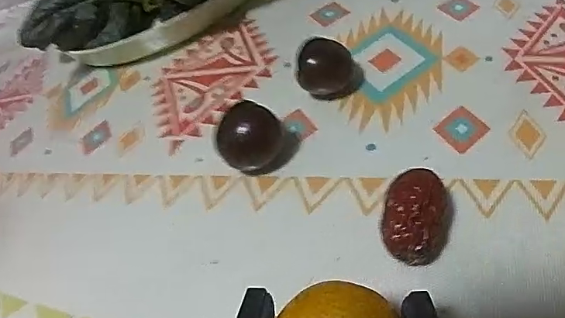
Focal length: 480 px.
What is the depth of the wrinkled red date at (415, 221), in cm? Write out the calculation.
Actual span ≈ 3.2 cm
Endpoints: (407, 265), (426, 168)
Span in the image = sqrt((426 - 407)^2 + (265 - 168)^2) = 99 px
Distance from the camera = focal length * actual span / span in the image = 480 * 3.2 / 99 = 15.5 cm
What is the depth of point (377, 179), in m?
0.177
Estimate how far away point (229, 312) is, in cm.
15.6
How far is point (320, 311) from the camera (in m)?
0.106
